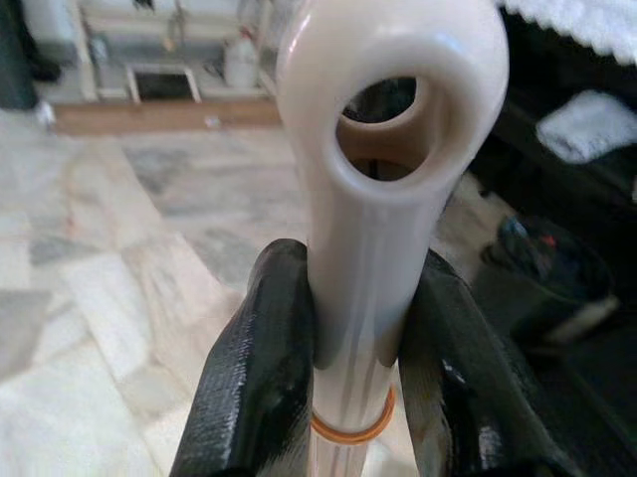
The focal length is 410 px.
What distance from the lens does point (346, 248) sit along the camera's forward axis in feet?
0.217

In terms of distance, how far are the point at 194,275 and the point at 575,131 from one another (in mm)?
1013

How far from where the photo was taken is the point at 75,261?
0.990 m

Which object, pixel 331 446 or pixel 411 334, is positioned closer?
pixel 411 334

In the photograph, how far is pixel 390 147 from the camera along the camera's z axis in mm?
65

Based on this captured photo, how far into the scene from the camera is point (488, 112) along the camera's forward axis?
63 mm

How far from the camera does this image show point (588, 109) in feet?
3.362

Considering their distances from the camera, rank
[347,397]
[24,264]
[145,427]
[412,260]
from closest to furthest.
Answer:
[412,260], [347,397], [145,427], [24,264]

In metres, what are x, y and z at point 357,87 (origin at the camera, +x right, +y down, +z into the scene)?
(0.005, -0.023, 0.063)

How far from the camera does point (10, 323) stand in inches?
33.75

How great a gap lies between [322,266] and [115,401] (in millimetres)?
895

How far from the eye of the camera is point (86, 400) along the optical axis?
78.9 centimetres

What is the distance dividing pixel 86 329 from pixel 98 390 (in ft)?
0.478

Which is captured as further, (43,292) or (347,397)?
(43,292)

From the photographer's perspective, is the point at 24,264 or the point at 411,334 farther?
the point at 24,264

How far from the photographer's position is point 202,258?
42.51 inches

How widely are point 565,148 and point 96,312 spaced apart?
1.189 meters

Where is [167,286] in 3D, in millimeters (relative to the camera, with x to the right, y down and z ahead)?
(-390, 122, 996)

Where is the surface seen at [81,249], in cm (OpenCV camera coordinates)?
(-62.0, 3.2, 101.9)

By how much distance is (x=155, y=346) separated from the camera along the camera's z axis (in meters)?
0.886

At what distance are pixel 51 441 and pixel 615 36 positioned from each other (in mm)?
1479

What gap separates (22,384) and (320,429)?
0.938 meters

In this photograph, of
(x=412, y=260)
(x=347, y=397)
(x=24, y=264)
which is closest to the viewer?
(x=412, y=260)
